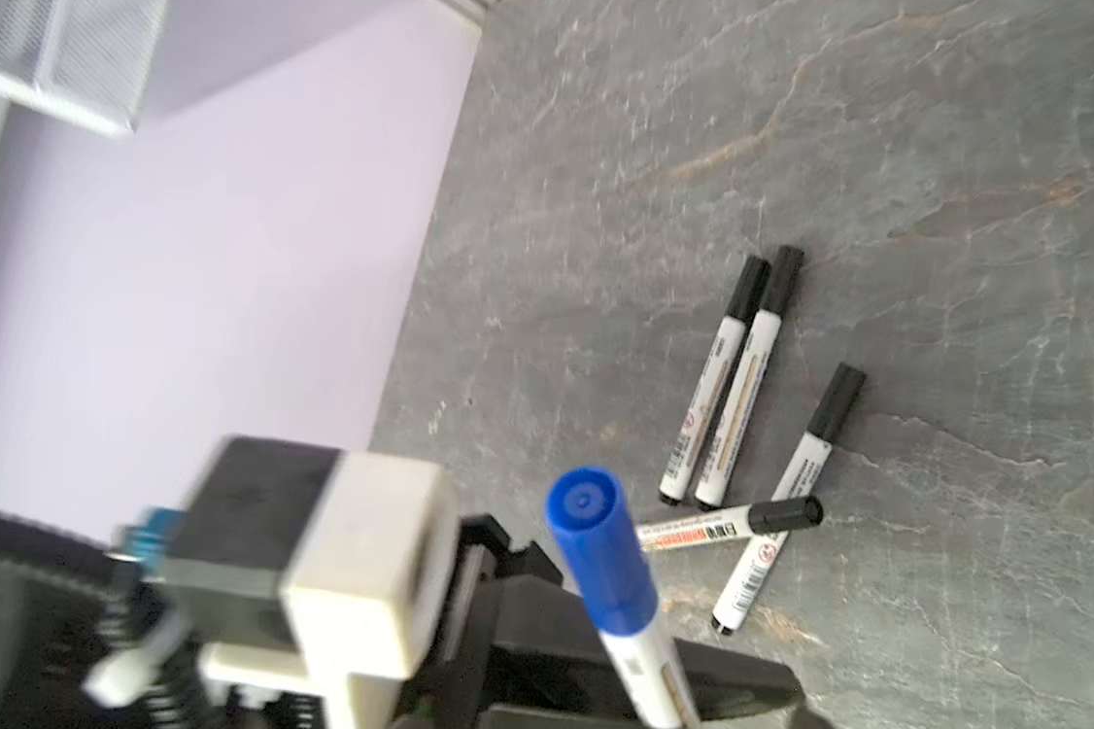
Q1. Relative to where the black cap at (842,392) is in the frame, is the blue cap at (590,517) up or down?
A1. down

Q2. With the blue cap at (590,517) as the goal, is the required motion of the black cap at (842,392) to the left or to the right in the image?
A2. left

Q3. Is the width of the blue cap at (590,517) larger than 3 cm? (yes/no)
A3. no

Q4. Destination is the black cap at (842,392). Moving the blue cap at (590,517) there: closer to the camera or farther from the camera?
A4. farther

